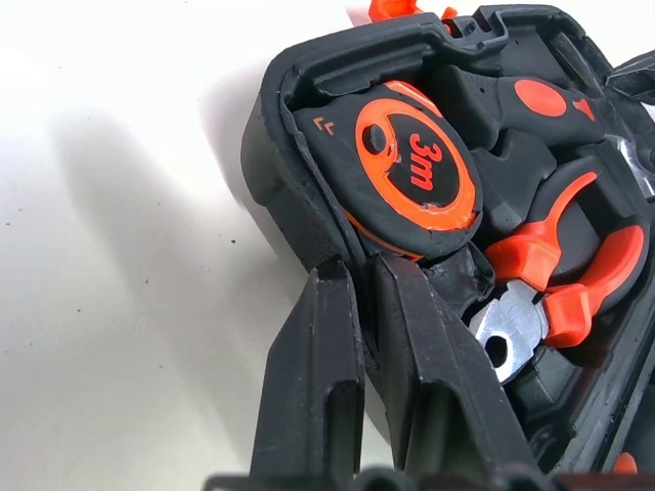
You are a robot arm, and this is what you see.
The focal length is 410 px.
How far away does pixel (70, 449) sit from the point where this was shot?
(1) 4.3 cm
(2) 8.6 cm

2

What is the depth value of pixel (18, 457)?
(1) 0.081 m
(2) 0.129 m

1

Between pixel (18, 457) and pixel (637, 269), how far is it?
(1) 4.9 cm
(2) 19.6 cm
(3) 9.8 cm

2

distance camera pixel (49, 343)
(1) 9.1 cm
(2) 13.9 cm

1

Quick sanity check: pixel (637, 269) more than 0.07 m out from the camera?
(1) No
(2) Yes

2

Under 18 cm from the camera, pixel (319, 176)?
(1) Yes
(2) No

1

